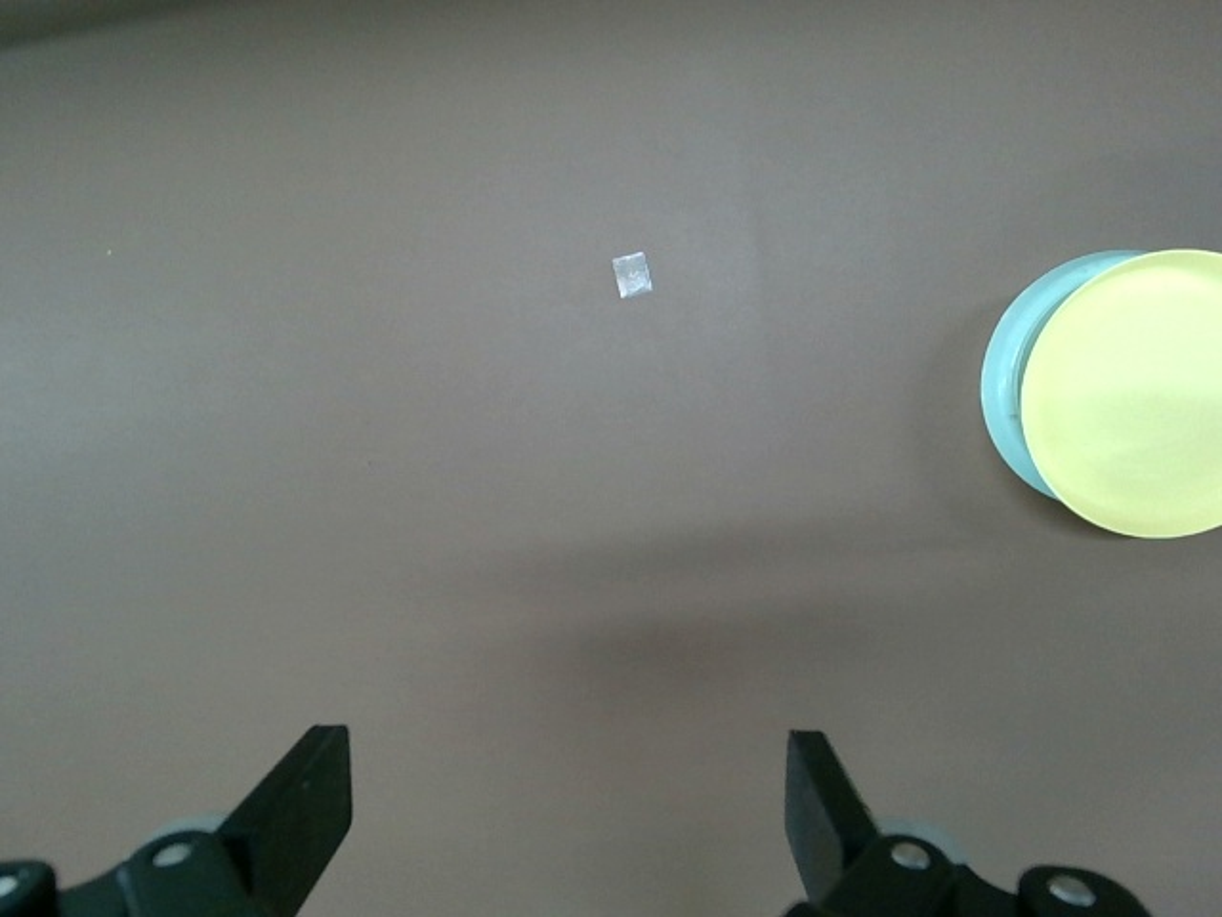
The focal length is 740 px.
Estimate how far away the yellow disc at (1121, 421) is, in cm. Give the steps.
Actual size ≈ 18.2 cm
Endpoints: (1121, 264), (1121, 532)
Apparent size = 532 − 264 = 268 px
Depth = focal length × actual size / apparent size = 740 × 18.2 / 268 = 50.3 cm
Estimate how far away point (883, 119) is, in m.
0.514
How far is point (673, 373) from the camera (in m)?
0.549
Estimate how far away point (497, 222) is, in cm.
54.9
